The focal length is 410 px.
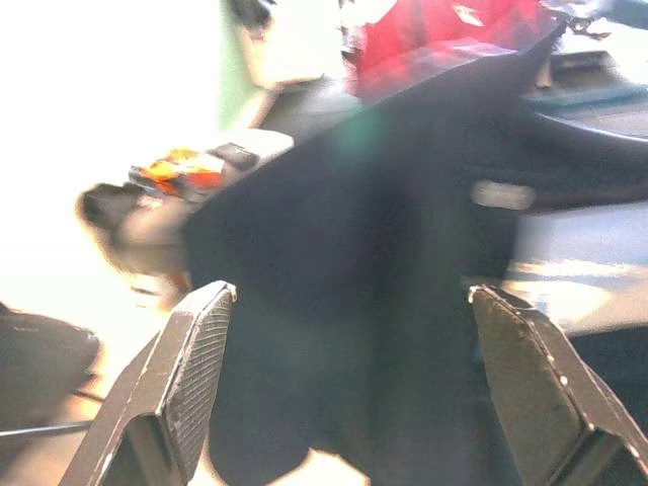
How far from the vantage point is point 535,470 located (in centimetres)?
8.3

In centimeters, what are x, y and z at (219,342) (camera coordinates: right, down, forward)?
(-2.4, 2.3, 9.3)

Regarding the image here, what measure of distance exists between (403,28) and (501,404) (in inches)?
36.50

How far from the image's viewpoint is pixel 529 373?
0.266 feet

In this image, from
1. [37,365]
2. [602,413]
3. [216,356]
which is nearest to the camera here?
[602,413]

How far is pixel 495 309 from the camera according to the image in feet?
0.318

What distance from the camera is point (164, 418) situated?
6.8 centimetres

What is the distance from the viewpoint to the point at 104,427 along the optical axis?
6.4 centimetres

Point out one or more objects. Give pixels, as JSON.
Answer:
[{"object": "shirt", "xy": [385, 254]}]

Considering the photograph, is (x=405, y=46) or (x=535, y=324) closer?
(x=535, y=324)

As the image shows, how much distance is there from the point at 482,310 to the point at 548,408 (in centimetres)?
3.7

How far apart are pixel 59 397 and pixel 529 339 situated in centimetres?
98.5

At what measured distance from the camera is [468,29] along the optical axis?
34.68 inches

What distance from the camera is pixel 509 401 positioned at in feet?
0.294

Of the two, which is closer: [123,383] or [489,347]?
[123,383]

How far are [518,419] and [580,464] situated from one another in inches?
0.63

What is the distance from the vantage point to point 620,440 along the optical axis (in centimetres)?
6.2

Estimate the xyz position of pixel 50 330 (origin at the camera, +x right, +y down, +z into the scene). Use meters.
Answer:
(-0.593, 0.191, 0.884)
